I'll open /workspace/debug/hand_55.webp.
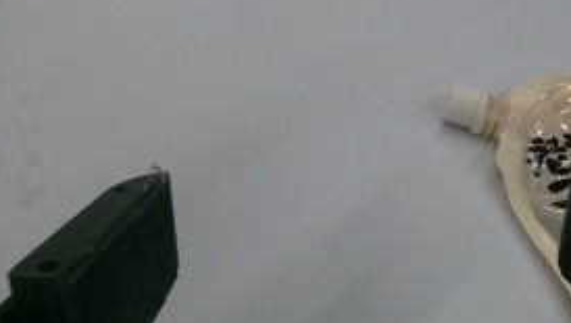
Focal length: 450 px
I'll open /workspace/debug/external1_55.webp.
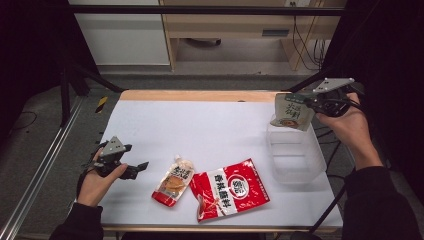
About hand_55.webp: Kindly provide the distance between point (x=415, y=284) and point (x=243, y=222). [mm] 76
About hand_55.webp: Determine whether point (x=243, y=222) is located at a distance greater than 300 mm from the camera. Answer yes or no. No.
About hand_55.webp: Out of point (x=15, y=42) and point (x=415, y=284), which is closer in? point (x=415, y=284)
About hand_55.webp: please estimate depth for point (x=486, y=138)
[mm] 207
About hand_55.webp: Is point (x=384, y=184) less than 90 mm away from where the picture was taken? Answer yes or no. No.
